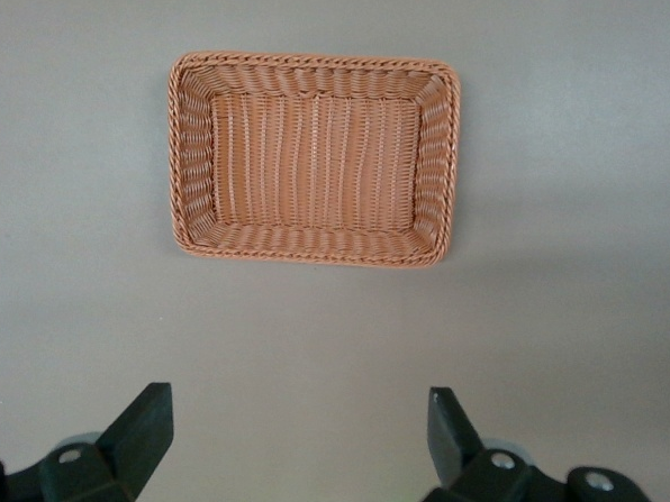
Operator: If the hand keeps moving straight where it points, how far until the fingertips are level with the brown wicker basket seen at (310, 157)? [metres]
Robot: 0.427
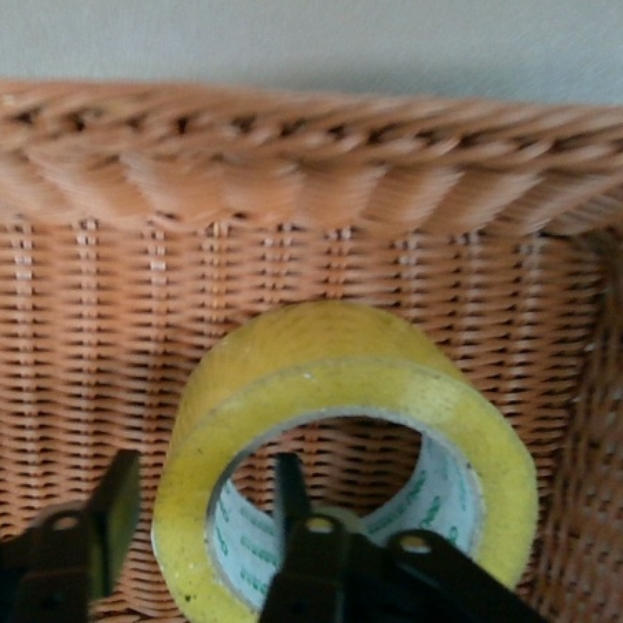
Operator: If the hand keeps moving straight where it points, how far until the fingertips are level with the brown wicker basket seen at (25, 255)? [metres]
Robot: 0.023
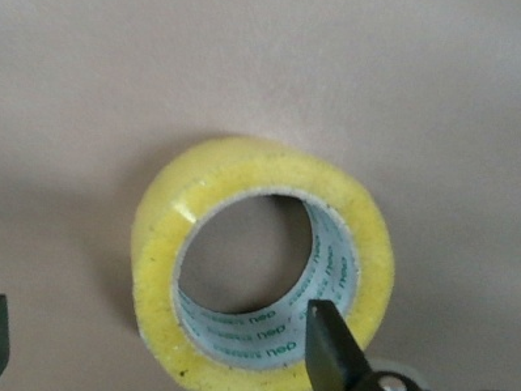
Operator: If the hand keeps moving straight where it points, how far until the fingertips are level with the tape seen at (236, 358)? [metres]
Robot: 0.042
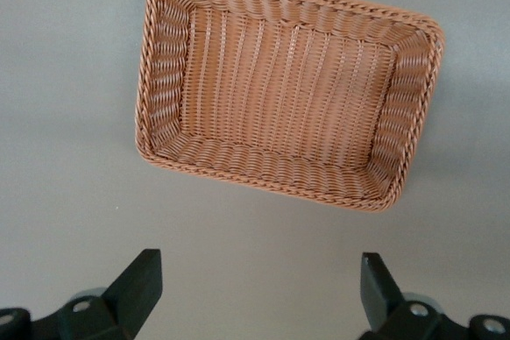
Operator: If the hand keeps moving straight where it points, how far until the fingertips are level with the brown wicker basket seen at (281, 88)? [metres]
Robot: 0.305
